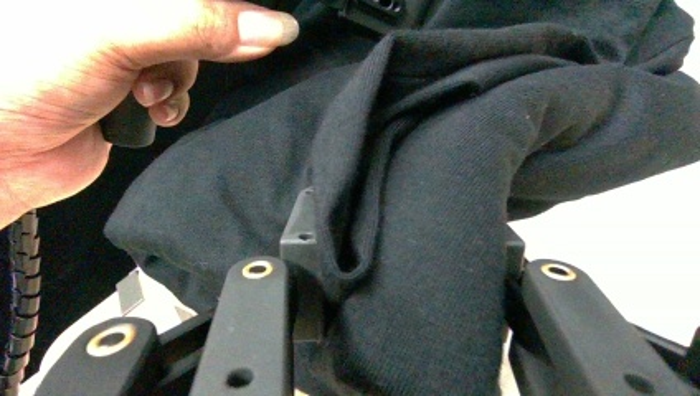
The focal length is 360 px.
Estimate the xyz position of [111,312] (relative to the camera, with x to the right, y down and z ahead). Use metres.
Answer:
(-0.201, 0.097, 0.301)

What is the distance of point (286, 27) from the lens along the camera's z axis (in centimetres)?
13.7

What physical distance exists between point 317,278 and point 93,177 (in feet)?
0.419

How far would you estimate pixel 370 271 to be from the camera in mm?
72

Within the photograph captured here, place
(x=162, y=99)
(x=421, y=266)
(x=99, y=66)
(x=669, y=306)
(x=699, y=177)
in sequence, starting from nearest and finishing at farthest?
(x=421, y=266)
(x=99, y=66)
(x=162, y=99)
(x=669, y=306)
(x=699, y=177)

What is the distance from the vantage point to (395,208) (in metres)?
0.077

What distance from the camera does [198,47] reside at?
12.8 cm

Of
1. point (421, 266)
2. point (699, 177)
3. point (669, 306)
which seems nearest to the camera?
point (421, 266)

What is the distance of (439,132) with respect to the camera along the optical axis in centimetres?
8.2

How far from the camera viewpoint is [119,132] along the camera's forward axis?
0.496 ft

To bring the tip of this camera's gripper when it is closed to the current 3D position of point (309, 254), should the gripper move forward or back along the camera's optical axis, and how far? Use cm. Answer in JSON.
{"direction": "back", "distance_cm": 3.6}

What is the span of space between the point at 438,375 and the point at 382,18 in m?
0.140

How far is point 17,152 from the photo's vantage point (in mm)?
122

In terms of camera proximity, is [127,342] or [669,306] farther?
[669,306]

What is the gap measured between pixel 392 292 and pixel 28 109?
0.423ft

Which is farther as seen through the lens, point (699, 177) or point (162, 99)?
point (699, 177)

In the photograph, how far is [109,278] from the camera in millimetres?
320

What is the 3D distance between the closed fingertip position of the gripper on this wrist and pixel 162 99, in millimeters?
101

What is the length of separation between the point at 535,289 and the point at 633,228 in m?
0.184

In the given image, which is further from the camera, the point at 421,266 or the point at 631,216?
the point at 631,216

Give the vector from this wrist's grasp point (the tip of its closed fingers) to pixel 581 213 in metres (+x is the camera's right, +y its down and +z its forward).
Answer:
(0.134, 0.003, 0.107)

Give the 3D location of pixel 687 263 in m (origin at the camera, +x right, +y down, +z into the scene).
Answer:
(0.170, 0.033, 0.179)

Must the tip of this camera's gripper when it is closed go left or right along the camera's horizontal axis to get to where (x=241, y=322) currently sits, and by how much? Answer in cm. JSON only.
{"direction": "left", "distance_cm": 2.6}

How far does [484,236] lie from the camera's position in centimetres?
7.1

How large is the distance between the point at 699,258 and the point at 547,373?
181 mm

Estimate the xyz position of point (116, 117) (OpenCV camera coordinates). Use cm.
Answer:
(-9.7, -3.3, 14.8)
